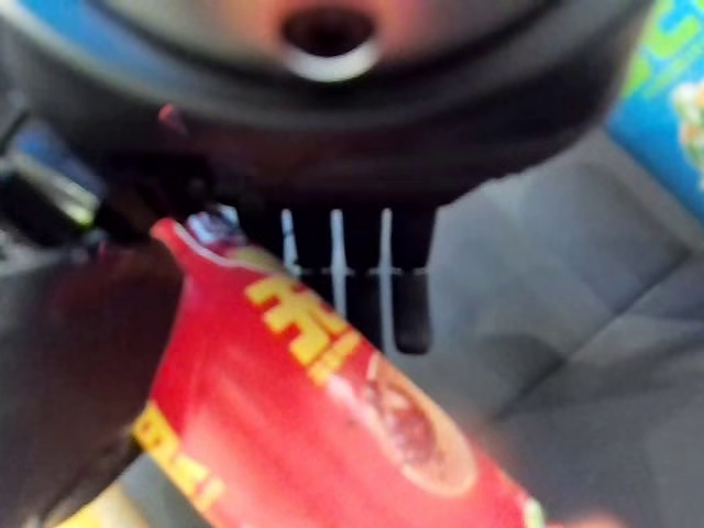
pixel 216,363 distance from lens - 7.6 cm
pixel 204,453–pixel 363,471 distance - 3.6 cm
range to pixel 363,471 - 7.0 cm
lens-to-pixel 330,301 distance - 12.3 cm
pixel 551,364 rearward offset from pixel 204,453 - 15.6 cm
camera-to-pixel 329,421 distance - 7.3 cm
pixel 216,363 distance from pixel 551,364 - 23.4 cm
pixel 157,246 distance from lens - 7.3 cm
